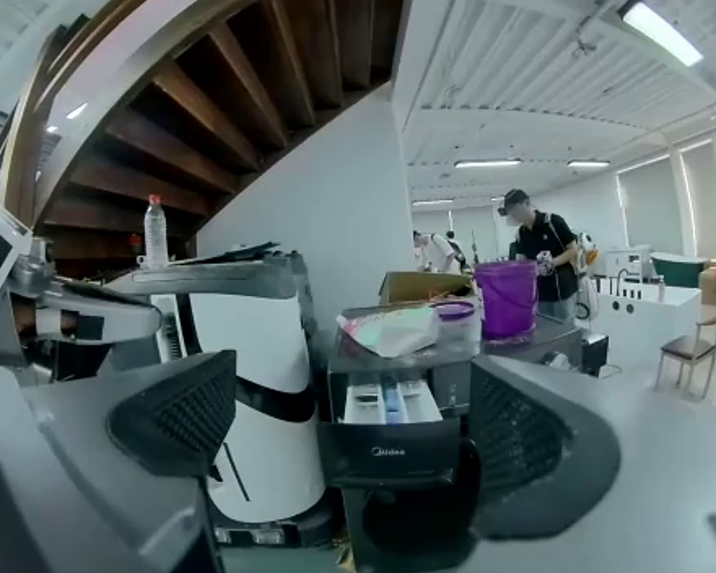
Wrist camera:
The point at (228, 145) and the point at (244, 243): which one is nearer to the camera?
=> the point at (228, 145)
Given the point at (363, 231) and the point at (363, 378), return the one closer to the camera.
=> the point at (363, 378)
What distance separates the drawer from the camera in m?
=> about 0.5 m
